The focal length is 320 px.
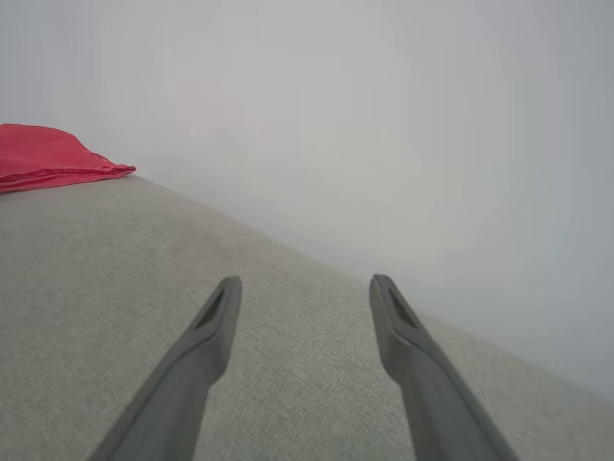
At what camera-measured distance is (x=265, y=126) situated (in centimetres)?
47.0

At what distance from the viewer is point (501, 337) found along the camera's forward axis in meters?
0.404

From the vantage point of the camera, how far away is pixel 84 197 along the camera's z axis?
406mm

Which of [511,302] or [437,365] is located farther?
[511,302]

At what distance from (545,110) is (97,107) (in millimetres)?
798

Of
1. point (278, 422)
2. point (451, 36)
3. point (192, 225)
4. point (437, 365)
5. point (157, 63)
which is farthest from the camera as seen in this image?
point (157, 63)

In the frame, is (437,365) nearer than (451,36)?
Yes

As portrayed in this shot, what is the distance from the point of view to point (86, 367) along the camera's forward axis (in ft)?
0.667

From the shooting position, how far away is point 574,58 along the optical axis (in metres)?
0.278

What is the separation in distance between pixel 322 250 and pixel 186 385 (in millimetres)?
424

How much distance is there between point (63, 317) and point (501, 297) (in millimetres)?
445

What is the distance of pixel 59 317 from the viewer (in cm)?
23.3

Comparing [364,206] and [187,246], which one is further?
[364,206]

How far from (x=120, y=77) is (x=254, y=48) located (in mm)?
348

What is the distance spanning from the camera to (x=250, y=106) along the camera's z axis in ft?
1.549

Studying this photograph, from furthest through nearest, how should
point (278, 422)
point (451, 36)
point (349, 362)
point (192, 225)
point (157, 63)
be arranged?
1. point (157, 63)
2. point (192, 225)
3. point (451, 36)
4. point (349, 362)
5. point (278, 422)

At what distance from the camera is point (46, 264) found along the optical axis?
0.283 meters

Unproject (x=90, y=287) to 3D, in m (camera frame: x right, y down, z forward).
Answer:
(-0.184, 0.048, 0.265)

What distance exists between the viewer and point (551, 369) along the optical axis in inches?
15.21

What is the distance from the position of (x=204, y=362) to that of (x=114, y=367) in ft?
0.535

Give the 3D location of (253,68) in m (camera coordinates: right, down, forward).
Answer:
(-0.075, -0.227, 0.443)

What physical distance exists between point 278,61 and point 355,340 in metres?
0.360

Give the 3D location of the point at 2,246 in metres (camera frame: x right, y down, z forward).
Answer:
(-0.299, 0.015, 0.298)
